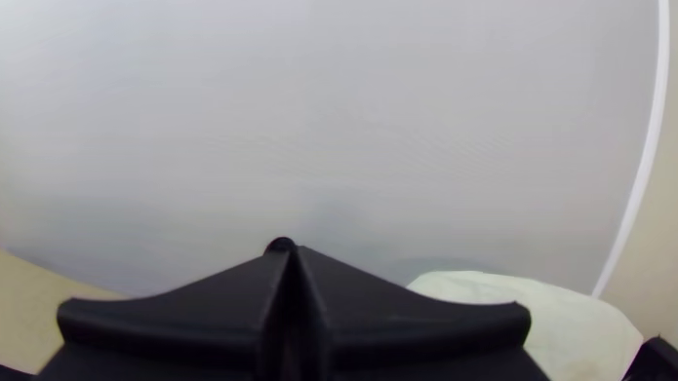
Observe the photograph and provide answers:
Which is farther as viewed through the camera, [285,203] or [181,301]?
[285,203]

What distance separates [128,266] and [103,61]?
0.39 metres

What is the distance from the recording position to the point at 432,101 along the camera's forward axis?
16.97 inches

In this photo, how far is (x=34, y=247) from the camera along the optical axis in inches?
21.66

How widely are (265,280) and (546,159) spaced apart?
1.772ft

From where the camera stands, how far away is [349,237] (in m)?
0.52

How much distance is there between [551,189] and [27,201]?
41.03 inches

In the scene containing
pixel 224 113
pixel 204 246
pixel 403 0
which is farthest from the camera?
pixel 204 246

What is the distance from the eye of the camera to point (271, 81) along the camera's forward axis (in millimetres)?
416

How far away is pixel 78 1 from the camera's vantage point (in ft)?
1.10

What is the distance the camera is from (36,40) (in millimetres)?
353

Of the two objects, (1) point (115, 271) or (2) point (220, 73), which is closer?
(2) point (220, 73)

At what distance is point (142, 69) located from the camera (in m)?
0.40

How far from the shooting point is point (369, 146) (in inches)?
18.01

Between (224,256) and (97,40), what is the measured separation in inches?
16.28

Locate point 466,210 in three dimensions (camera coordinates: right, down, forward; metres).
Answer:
(0.202, 0.034, 0.501)

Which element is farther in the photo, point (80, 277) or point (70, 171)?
point (80, 277)

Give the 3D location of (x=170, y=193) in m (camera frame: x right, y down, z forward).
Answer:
(-0.267, 0.008, 0.486)

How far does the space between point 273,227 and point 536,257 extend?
481mm

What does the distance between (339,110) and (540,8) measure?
341mm

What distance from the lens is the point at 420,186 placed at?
1.586ft

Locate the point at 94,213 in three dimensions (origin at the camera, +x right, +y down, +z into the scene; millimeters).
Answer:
(-456, 53, 507)

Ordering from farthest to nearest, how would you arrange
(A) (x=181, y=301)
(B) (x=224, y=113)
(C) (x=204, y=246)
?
(C) (x=204, y=246) > (B) (x=224, y=113) > (A) (x=181, y=301)
